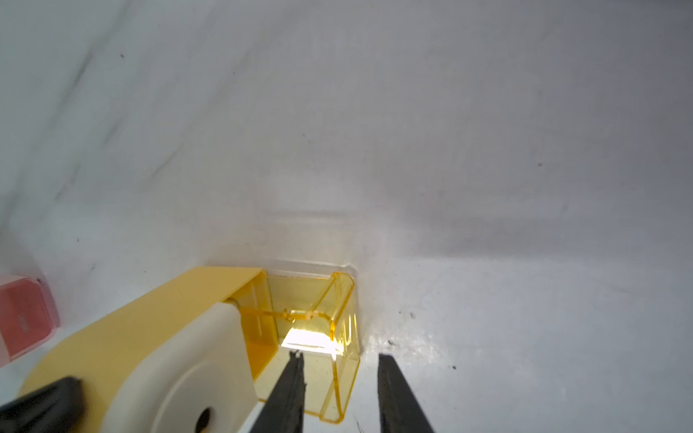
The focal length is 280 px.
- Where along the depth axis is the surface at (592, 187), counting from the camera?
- Approx. 9.6 centimeters
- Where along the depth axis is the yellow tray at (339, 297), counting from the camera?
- Approx. 13.6 centimeters
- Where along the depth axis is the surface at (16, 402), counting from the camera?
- Approx. 8.3 centimeters
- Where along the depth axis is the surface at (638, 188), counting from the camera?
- Approx. 9.2 centimeters
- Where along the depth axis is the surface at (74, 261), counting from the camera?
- Approx. 20.1 centimeters
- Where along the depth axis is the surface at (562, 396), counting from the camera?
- Approx. 11.5 centimeters
